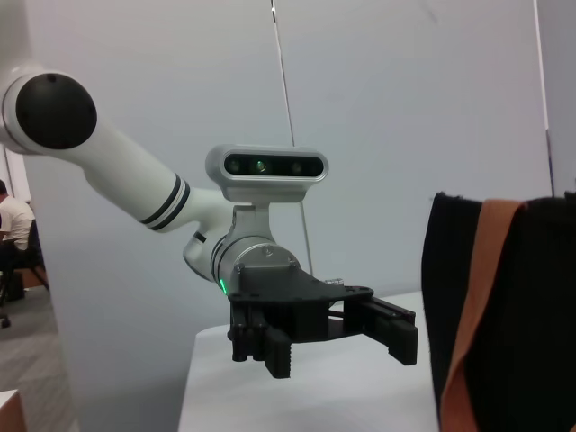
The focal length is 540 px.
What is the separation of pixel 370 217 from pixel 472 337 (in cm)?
55.7

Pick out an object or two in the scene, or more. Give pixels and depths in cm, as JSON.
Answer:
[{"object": "bag", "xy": [540, 315], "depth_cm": 29.6}]

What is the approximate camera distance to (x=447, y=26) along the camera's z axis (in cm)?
85.0

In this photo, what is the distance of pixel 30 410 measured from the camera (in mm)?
2192

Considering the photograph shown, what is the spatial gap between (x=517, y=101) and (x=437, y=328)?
0.617 meters

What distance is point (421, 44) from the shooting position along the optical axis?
848 mm

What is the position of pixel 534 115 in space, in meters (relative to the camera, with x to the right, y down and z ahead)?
(0.386, -0.164, 0.888)

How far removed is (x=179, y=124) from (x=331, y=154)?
0.776 ft

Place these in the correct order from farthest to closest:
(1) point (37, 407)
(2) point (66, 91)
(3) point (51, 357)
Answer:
1. (3) point (51, 357)
2. (1) point (37, 407)
3. (2) point (66, 91)

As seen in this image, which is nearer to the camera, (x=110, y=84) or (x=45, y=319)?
(x=110, y=84)

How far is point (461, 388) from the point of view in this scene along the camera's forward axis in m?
0.330

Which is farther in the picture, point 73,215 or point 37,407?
point 37,407

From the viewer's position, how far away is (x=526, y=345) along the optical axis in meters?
0.301

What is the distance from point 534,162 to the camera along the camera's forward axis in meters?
0.899

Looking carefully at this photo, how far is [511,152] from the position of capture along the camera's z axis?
89.2cm

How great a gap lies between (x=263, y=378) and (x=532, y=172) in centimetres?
57.3

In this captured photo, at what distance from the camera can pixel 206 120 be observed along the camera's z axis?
823 millimetres

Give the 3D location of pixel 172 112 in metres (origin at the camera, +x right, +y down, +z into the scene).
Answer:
(-0.183, -0.157, 0.817)
